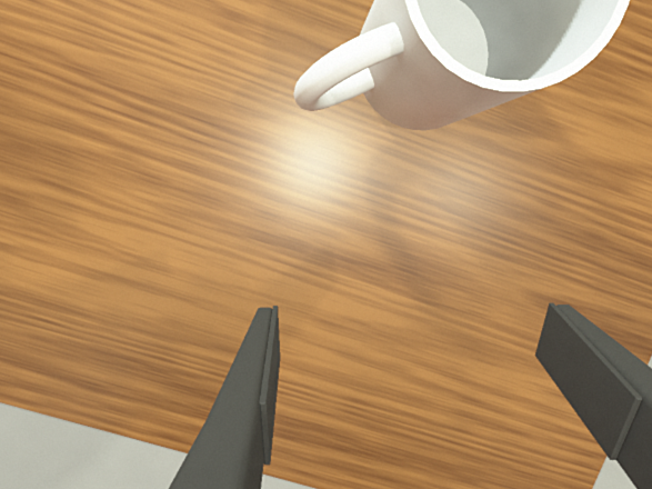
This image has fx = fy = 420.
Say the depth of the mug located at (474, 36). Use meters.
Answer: 0.211 meters
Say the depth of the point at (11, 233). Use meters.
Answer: 0.212 meters
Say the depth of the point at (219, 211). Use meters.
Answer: 0.218 meters
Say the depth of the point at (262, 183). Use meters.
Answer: 0.218 meters
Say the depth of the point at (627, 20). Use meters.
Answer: 0.220 meters
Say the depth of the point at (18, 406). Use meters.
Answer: 0.225 meters
